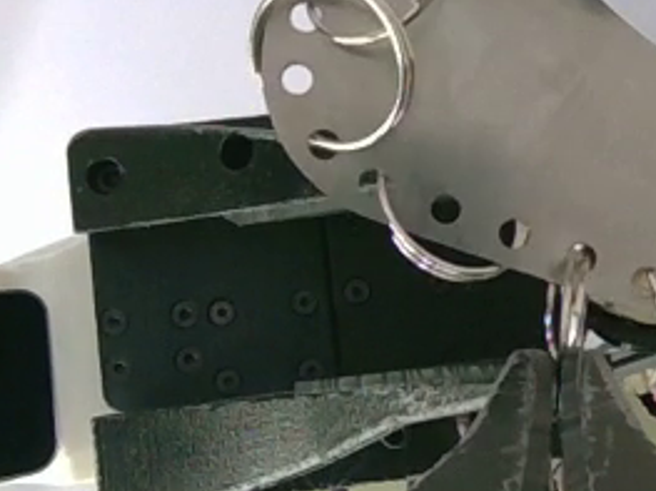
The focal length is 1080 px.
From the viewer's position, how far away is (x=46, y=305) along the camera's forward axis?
0.262 m

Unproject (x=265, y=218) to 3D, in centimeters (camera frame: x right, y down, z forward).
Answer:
(-1.2, -0.6, 23.3)

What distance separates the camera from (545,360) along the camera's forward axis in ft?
0.416

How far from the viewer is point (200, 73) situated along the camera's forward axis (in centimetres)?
74.3

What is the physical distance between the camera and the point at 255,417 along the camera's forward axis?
22.5 centimetres

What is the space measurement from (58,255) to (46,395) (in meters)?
0.031

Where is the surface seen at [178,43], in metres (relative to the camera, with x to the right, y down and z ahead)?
(-0.092, -0.131, 0.734)

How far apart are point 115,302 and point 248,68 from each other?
511mm

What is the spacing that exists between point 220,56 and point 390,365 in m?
0.523

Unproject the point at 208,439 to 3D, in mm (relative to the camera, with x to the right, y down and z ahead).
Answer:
(-23, 39, 230)

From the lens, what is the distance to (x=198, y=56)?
0.738 metres

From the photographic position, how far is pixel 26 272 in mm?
264

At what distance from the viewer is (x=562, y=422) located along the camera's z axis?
0.105 meters

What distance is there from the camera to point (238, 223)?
0.239 meters

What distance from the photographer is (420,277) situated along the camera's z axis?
23.9 cm
